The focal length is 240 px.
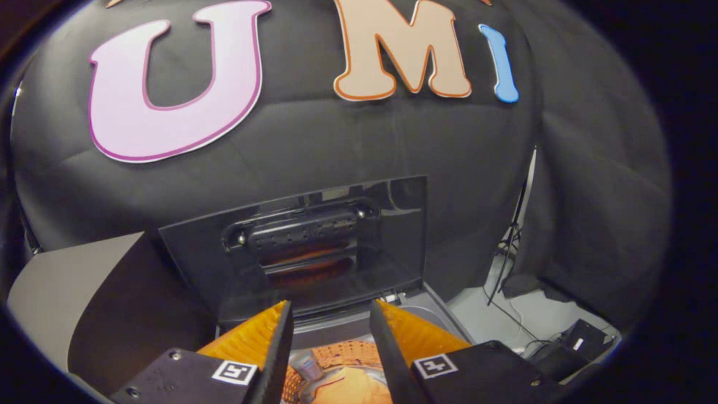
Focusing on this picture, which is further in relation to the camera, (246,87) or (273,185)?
(273,185)

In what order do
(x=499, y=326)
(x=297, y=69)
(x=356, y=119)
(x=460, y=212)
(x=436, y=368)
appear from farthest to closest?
1. (x=499, y=326)
2. (x=460, y=212)
3. (x=356, y=119)
4. (x=297, y=69)
5. (x=436, y=368)

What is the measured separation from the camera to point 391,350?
8.4 centimetres

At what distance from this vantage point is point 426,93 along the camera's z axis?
38.0cm

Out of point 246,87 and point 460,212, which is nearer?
point 246,87

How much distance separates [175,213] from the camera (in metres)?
0.252

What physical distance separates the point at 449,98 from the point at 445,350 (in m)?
0.478

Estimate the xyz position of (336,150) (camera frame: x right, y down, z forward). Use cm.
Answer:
(-3.2, -8.7, 33.8)

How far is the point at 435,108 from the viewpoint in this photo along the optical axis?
0.401 metres

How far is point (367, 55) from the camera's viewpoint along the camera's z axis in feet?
0.972

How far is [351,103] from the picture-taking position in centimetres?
32.3

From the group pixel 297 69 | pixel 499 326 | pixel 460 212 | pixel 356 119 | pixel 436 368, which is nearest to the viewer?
pixel 436 368

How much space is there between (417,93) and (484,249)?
653 mm

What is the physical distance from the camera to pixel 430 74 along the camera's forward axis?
1.217ft

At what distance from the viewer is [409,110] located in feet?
1.228

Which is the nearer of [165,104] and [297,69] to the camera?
[165,104]

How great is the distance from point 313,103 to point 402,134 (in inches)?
6.36

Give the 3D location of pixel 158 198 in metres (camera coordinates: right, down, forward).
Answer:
(-0.264, -0.009, 0.233)

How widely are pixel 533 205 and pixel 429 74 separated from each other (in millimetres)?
1035

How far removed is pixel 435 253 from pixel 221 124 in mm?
558

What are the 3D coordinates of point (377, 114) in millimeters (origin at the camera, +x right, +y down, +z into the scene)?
(31, -157, 348)

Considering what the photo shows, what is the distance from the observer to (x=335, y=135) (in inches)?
12.95

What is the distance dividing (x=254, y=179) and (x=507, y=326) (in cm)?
141.0
